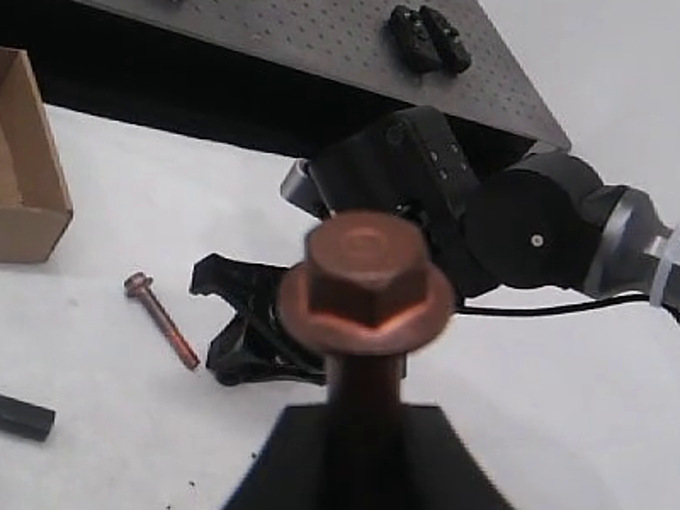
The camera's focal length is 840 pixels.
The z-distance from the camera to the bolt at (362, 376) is 9.8 centimetres.
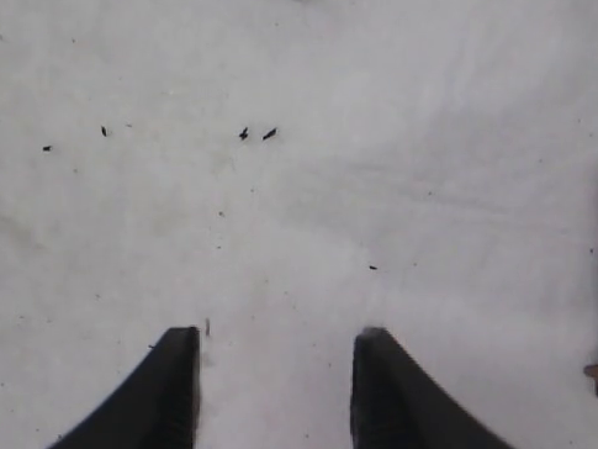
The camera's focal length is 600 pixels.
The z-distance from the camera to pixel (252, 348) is 21.4 centimetres.
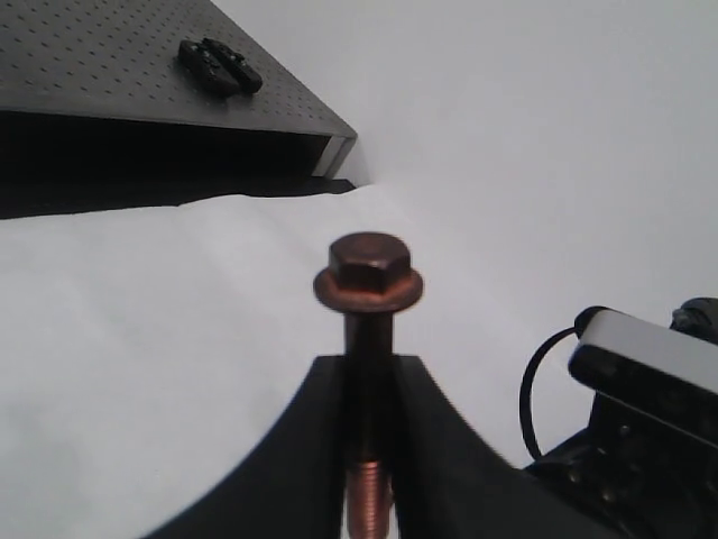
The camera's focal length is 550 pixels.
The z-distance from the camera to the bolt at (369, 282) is 9.6 centimetres.
